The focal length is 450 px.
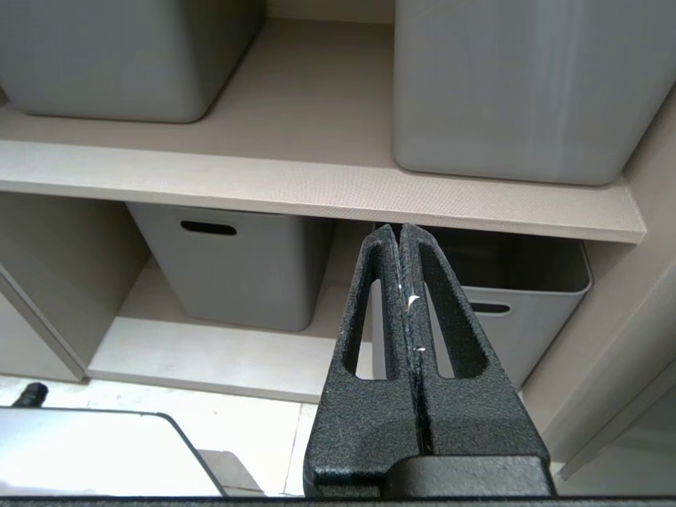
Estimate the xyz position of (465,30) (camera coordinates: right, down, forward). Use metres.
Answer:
(0.094, -0.163, 0.331)

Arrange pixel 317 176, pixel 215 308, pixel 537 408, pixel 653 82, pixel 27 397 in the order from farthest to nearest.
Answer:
pixel 215 308, pixel 537 408, pixel 27 397, pixel 317 176, pixel 653 82

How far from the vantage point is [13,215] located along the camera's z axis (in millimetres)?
559

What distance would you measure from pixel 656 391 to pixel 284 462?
0.51 meters

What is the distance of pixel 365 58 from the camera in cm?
61.6

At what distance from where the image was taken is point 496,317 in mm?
534

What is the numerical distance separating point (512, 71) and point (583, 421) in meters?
0.47

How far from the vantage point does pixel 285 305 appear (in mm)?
726

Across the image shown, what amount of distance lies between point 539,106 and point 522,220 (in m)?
0.10

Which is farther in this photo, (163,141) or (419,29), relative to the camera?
(163,141)

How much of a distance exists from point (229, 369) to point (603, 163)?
614 mm

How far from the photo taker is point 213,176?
0.46m

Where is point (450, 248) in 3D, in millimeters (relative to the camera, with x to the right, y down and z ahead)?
(202, -8, 815)

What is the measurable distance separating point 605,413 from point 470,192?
35.7cm

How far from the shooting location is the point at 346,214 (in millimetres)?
430

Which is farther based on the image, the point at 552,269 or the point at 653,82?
the point at 552,269

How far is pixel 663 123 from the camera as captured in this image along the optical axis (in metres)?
0.37

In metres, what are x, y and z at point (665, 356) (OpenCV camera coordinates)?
(0.331, 0.105, 0.444)

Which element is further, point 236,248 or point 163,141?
point 236,248

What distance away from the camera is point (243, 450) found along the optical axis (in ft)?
2.33

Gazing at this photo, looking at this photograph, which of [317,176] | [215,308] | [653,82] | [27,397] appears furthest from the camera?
[215,308]

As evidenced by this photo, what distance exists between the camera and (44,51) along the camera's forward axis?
45.9 cm

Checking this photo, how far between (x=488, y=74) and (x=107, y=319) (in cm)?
70.6
